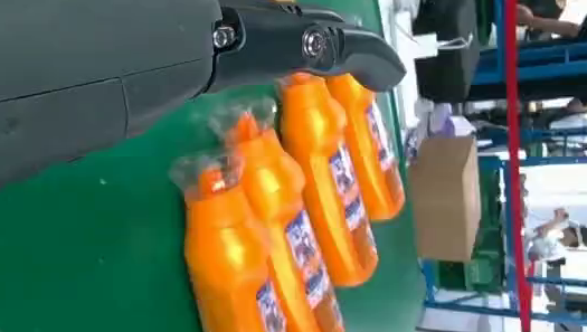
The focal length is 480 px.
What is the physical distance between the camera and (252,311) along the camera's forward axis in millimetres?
379

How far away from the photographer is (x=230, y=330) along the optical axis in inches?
14.86

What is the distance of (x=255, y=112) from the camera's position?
43.3cm

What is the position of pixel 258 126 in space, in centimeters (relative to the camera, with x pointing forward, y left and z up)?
(43.3, 3.2, 3.5)

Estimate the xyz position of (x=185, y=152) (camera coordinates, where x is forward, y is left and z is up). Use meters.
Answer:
(0.423, 0.097, 0.012)

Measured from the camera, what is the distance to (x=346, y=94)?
2.035ft

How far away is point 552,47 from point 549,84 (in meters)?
0.171

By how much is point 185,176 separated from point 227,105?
120 millimetres

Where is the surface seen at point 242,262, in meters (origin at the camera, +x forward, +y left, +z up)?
(0.374, 0.041, -0.076)

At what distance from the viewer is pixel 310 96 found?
52.4cm

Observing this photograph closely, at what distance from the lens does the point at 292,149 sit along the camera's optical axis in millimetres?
537

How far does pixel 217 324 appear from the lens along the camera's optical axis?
1.252ft

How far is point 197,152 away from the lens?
17.18 inches

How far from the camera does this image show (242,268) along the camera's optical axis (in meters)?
0.373
